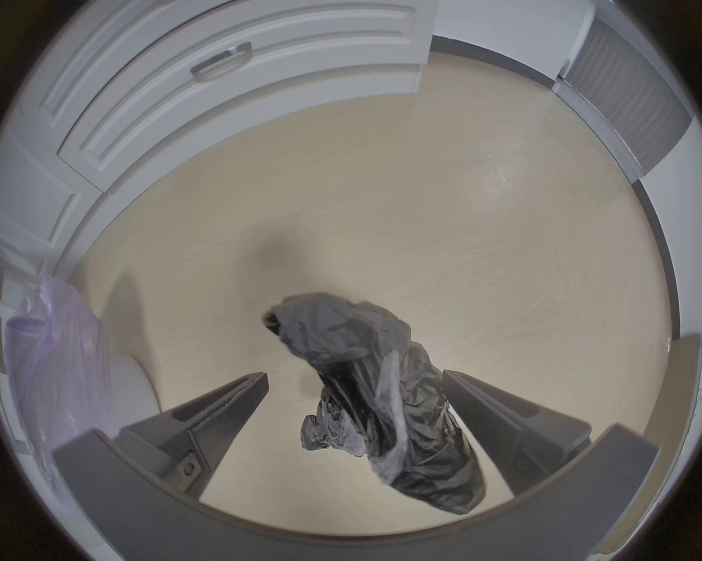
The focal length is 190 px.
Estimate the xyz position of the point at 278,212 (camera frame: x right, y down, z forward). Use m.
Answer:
(-0.101, -0.097, 0.247)

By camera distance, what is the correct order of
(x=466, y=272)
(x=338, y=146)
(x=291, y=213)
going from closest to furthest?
(x=466, y=272), (x=291, y=213), (x=338, y=146)

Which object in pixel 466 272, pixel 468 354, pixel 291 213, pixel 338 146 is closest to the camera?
pixel 468 354

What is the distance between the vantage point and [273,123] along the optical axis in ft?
1.013

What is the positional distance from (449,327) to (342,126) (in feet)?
1.241

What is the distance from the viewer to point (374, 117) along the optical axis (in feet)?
0.997

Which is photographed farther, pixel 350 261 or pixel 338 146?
pixel 338 146

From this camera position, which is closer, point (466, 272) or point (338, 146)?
point (466, 272)

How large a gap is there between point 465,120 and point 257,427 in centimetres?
66.6

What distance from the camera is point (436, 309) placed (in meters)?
0.208

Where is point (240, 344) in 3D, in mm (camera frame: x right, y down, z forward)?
(-133, 77, 203)

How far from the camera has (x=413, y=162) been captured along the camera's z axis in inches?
10.50

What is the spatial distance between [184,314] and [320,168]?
297 millimetres

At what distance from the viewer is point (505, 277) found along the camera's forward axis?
0.215 meters

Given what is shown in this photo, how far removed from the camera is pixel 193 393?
18.6 centimetres

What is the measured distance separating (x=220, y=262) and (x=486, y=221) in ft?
1.265

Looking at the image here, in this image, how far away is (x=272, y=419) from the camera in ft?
0.588

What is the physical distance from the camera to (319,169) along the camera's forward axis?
0.872 feet

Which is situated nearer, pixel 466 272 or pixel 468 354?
pixel 468 354

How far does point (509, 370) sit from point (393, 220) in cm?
24.8

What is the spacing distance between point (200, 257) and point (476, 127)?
59.6cm

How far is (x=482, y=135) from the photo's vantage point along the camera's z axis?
29.5 cm

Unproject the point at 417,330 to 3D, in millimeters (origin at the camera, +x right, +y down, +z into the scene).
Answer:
(74, 55, 202)
